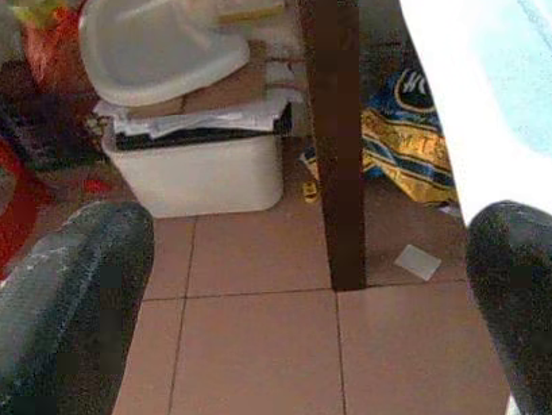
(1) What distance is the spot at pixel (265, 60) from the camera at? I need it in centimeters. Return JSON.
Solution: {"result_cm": 102.2}
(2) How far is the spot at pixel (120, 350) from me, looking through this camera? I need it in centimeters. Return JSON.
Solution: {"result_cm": 8.5}
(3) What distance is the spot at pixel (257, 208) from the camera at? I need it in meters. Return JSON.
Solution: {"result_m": 1.131}
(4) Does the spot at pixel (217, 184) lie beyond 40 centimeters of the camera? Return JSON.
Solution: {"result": true}
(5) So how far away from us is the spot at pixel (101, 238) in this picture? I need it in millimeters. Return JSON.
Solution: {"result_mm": 79}
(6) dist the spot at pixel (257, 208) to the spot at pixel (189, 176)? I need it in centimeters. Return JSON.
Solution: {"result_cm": 16.2}
